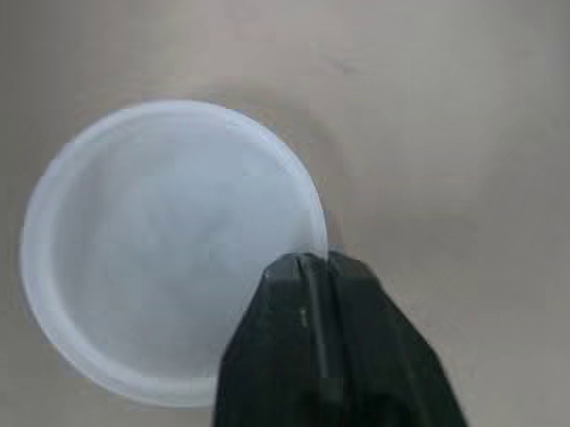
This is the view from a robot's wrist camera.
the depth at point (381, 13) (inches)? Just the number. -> 4.0
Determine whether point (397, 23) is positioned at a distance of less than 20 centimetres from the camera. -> yes
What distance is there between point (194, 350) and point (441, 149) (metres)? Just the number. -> 0.078
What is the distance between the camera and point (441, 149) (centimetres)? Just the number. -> 10.0
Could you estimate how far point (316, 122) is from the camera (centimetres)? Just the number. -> 10.0
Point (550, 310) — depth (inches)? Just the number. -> 3.9
